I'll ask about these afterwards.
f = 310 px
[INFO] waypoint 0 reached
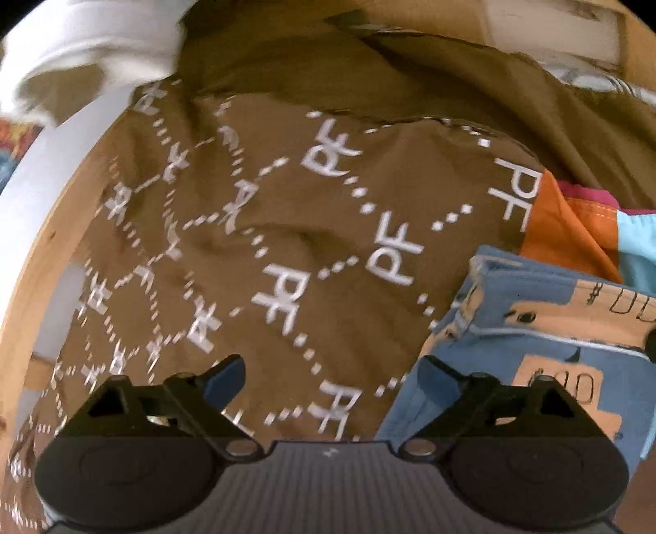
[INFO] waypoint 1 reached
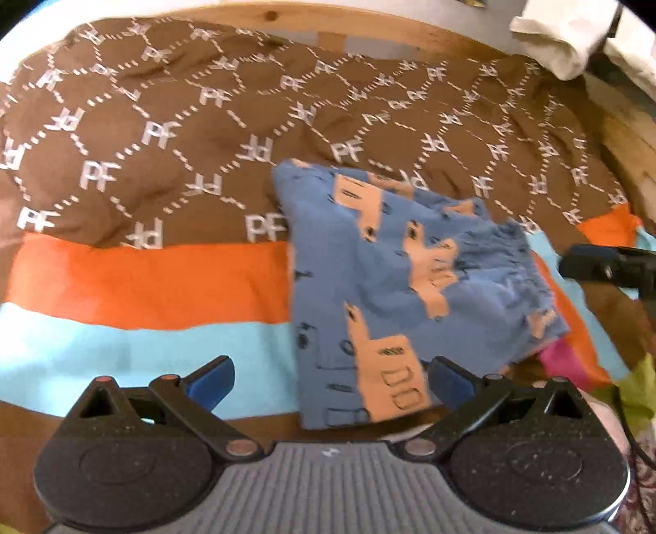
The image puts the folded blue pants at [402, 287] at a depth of 200mm.
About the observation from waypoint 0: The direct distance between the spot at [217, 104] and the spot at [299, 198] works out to 108mm.
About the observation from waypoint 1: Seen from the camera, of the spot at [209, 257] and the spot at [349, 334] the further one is the spot at [209, 257].
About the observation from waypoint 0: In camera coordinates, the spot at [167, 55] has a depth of 126mm.
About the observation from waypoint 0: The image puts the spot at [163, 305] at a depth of 212mm.
